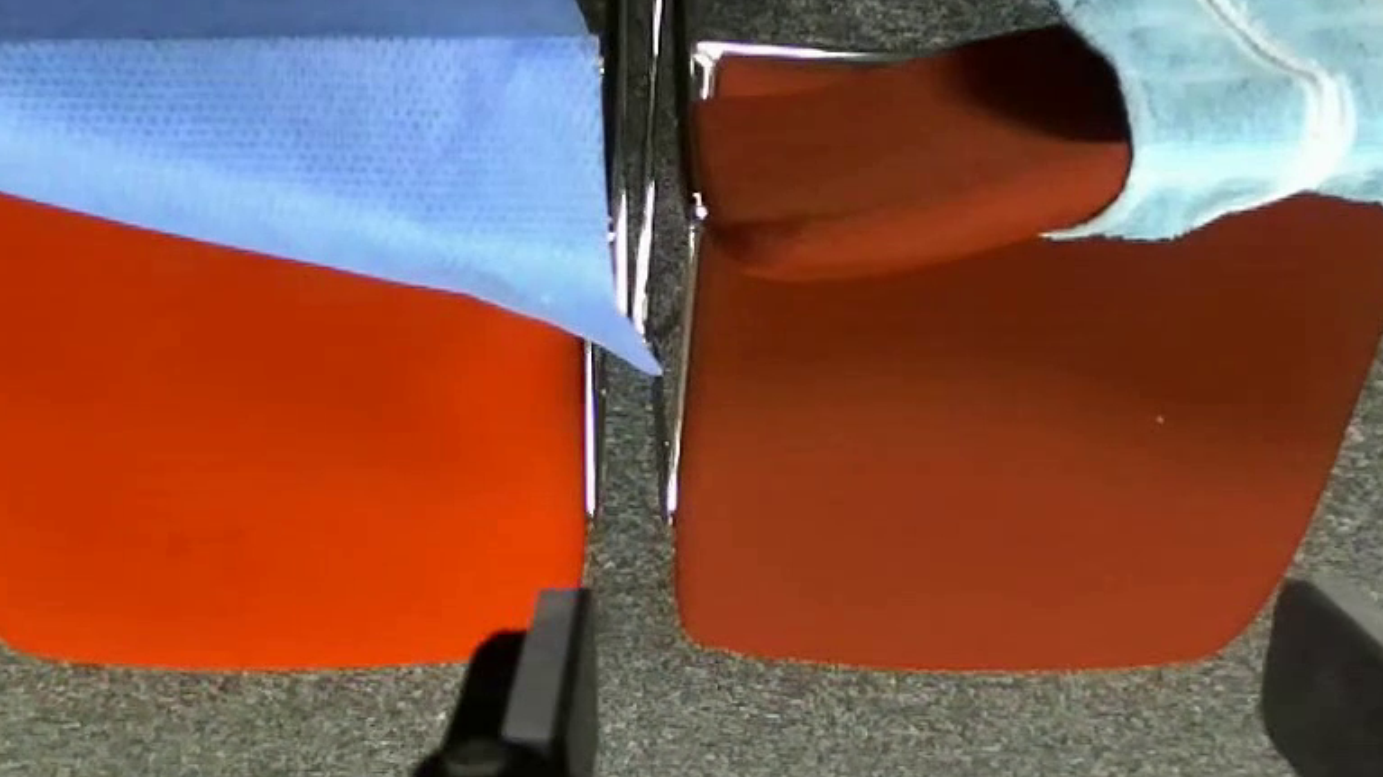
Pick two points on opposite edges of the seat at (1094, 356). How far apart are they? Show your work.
Actual size ≈ 43.4 cm
Opposite edges: (685, 331), (1367, 373)
Size in pixels = √((1367 − 685)² + (373 − 331)²) = 683 px
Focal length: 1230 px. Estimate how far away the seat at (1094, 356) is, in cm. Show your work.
Distance from the camera = focal length × actual size / size in pixels = 1230 × 43.4 / 683 = 78.2 cm
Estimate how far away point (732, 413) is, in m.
0.786
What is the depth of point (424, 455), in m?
0.795
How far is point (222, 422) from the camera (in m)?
0.777
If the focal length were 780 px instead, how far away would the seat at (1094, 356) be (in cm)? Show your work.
Distance from the camera = focal length × actual size / size in pixels = 780 × 43.4 / 683 = 49.6 cm
